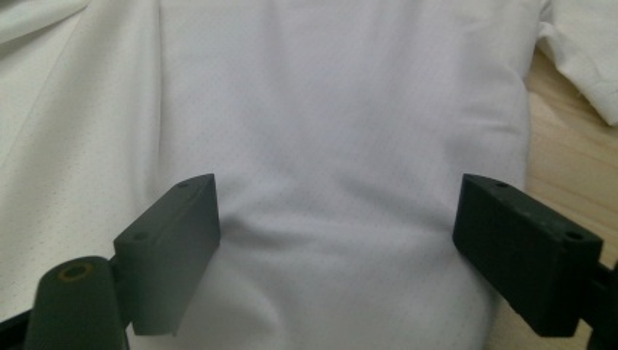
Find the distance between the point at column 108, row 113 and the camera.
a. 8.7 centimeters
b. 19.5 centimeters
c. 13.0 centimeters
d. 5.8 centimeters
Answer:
c
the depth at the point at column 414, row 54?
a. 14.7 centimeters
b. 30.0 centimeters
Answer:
a
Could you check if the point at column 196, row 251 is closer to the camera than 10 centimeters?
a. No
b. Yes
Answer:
b
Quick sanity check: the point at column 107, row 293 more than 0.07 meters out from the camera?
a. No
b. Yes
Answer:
a
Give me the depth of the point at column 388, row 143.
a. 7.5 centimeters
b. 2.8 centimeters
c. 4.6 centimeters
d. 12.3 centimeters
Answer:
d
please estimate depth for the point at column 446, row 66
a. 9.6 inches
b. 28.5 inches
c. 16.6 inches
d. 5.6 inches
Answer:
d
